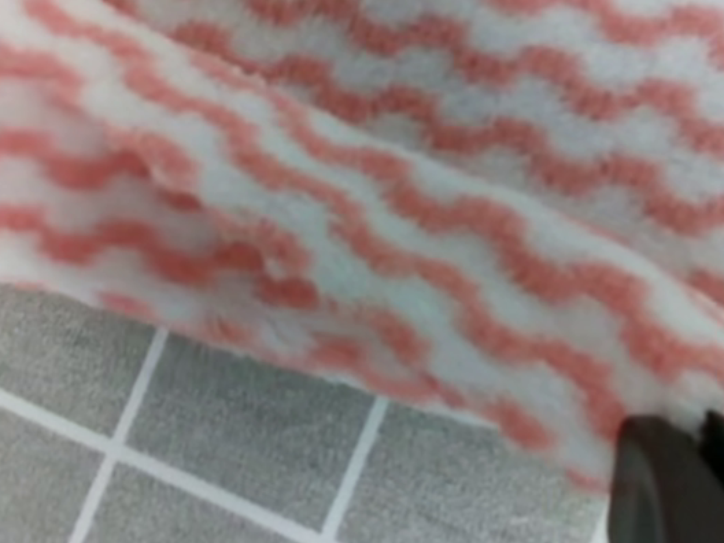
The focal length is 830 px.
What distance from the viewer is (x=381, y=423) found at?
0.167 m

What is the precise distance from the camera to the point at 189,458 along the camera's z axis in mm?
170

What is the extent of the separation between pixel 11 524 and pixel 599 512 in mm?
120

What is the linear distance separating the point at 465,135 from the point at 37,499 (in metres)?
0.115

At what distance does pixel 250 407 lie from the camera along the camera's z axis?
17.0 centimetres

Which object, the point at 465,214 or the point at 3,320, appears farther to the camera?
the point at 3,320

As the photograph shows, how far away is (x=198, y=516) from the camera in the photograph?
16.9cm

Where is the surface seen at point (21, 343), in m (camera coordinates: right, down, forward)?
(-0.072, 0.015, 0.176)

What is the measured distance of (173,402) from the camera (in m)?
0.172

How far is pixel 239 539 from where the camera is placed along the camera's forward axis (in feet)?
0.549

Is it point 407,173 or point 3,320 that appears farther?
point 3,320

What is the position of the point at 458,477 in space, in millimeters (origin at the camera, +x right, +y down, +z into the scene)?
(19, 41, 164)

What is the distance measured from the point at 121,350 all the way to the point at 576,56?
0.108 meters

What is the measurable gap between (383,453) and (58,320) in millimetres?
74

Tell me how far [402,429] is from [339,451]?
0.044 ft

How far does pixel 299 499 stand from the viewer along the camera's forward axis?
0.548ft

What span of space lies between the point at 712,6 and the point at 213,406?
12.3cm

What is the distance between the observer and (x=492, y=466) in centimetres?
16.4

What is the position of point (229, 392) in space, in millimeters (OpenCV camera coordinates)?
(-27, 25, 171)

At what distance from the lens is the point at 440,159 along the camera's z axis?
0.523 ft
